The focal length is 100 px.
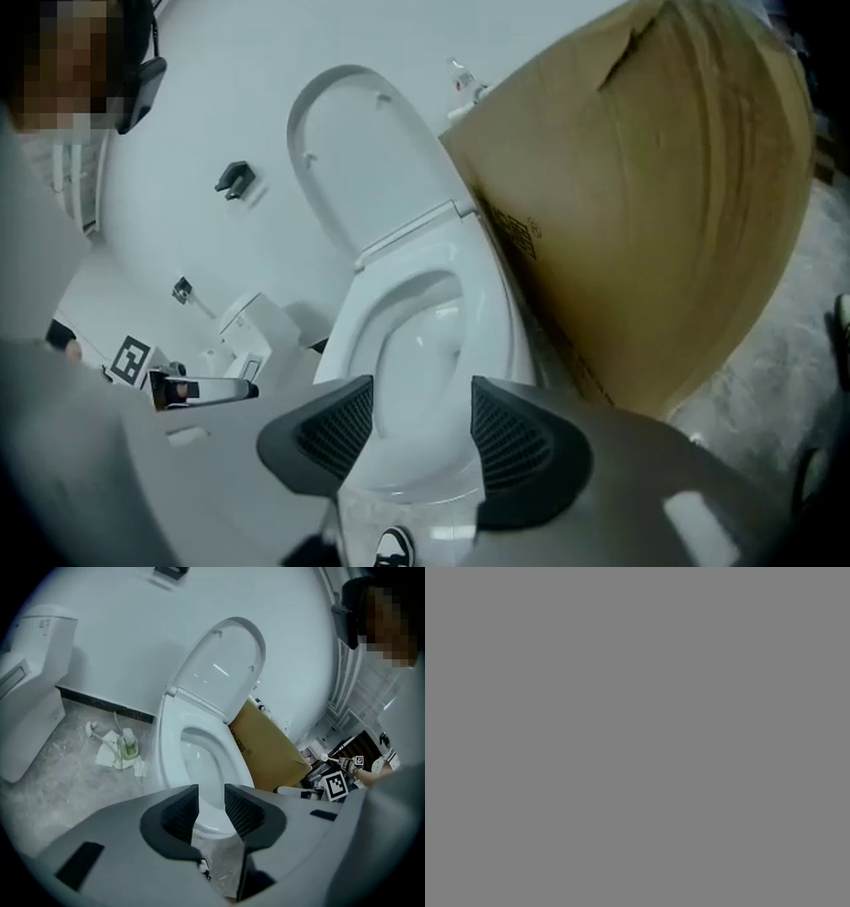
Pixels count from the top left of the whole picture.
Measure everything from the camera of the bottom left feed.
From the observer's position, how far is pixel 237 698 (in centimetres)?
54.8

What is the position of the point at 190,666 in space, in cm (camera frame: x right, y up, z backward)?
(-8.9, 31.1, -38.1)

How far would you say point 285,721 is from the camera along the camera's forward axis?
1489 mm

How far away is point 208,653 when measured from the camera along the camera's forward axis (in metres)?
0.372

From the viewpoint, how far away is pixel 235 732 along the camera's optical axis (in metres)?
0.582

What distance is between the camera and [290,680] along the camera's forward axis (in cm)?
88.7

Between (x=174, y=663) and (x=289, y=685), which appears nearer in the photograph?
(x=174, y=663)

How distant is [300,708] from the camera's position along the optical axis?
1.377 metres

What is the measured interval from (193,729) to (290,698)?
4.719 ft

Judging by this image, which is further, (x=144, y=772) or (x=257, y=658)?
(x=144, y=772)

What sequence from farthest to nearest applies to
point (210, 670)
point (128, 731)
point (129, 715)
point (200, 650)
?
point (129, 715), point (128, 731), point (210, 670), point (200, 650)

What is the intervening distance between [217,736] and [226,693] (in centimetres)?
25.4

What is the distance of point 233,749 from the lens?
0.446m

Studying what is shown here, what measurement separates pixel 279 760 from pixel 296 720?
6.356ft

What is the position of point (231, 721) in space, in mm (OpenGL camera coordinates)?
(130, 100, -619)

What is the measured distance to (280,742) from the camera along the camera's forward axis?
0.399 meters

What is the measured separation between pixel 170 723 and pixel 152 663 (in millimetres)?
539
